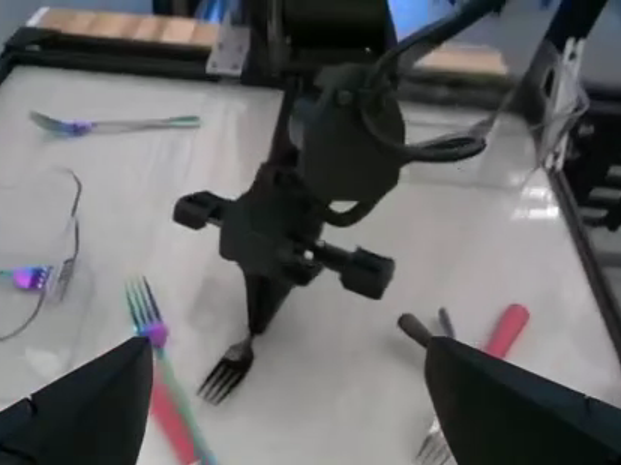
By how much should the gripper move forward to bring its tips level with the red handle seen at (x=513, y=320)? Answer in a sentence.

Along where the gripper points, the separation between its tips and the red handle seen at (x=513, y=320) is 337 mm.

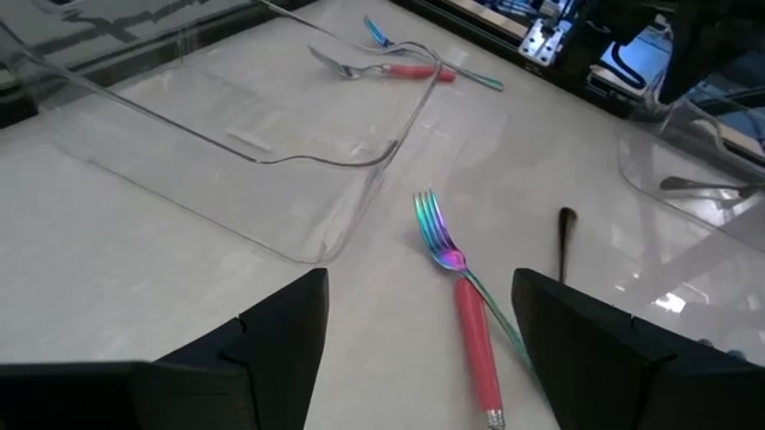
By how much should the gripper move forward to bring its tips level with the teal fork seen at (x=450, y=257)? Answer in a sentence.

Along where the gripper points, the separation between its tips and the teal fork seen at (x=450, y=257) is 195 mm.

